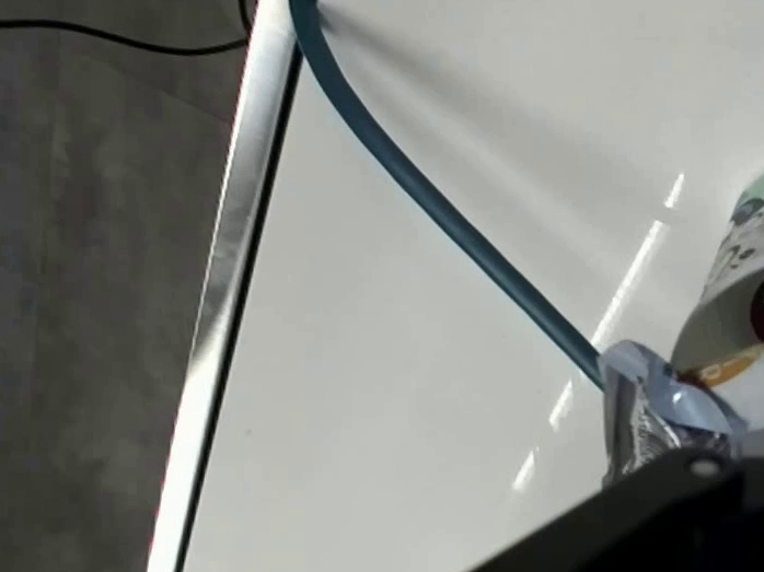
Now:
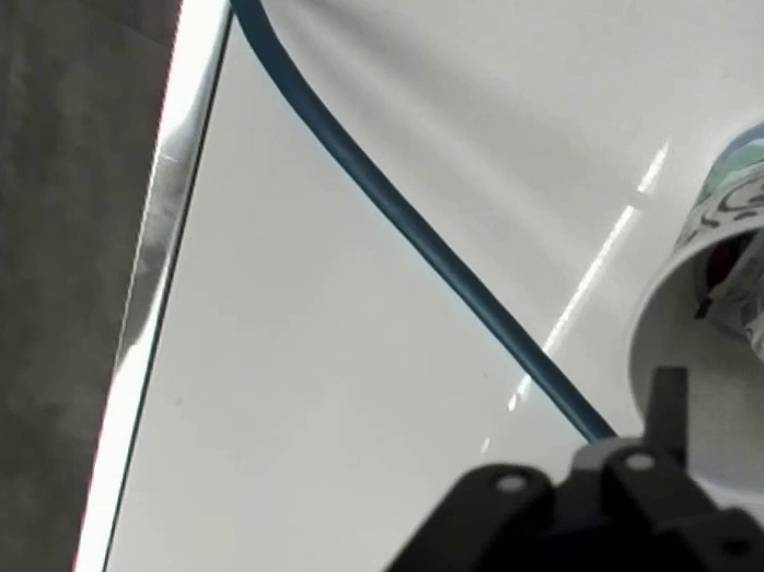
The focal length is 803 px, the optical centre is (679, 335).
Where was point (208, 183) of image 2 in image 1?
[277, 221]
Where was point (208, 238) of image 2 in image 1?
[276, 274]
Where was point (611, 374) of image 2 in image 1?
hidden
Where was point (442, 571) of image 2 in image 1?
on the gripper
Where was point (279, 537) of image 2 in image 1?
[343, 563]
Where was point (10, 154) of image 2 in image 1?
[53, 219]
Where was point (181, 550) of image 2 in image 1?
out of view
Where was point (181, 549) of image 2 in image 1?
out of view
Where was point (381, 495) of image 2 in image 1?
[441, 516]
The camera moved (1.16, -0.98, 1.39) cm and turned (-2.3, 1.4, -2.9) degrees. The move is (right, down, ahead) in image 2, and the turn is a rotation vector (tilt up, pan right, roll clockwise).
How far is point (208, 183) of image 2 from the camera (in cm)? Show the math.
In image 1: (277, 221)
Lens distortion: small
Corrected for the turn = (277, 221) rotated by (2.3, -1.4, 2.9) degrees = (256, 165)
Disparity in x = 256 - 208 = 48 px
Pixels from centre = 256 - 679 = -423 px
Depth = (focal length · move right - pixels from centre · move ahead) / disparity = (803 · 1.16 - (-423) · 1.39) / 48 = (931.48 - (-587.97)) / 48 = 1519.45 / 48 = 31.7 cm
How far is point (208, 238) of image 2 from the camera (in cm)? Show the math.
In image 1: (276, 274)
Lens distortion: small
Corrected for the turn = (276, 274) rotated by (2.3, -1.4, 2.9) degrees = (254, 219)
Disparity in x = 254 - 208 = 46 px
Pixels from centre = 254 - 679 = -425 px
Depth = (focal length · move right - pixels from centre · move ahead) / disparity = (803 · 1.16 - (-425) · 1.39) / 46 = (931.48 - (-590.75)) / 46 = 1522.23 / 46 = 33.1 cm
